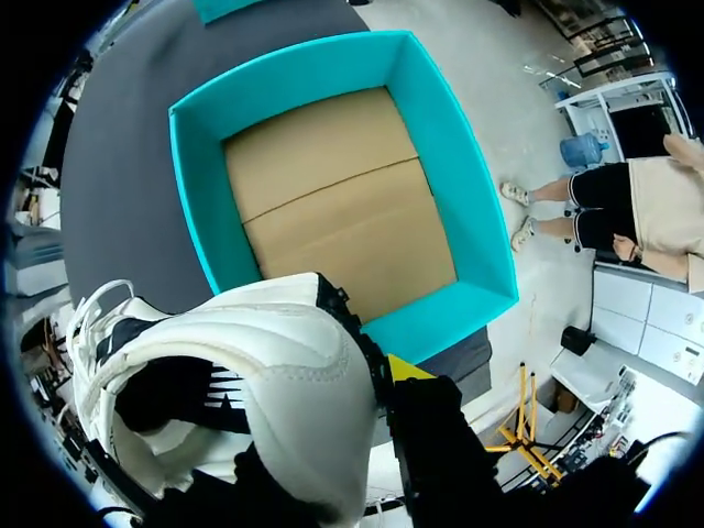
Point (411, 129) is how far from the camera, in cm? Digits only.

29.5

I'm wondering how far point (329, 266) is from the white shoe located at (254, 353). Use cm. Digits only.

26.5

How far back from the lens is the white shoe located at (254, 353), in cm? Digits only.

6.4

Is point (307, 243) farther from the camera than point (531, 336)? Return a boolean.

false

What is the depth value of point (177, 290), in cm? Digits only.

29.3

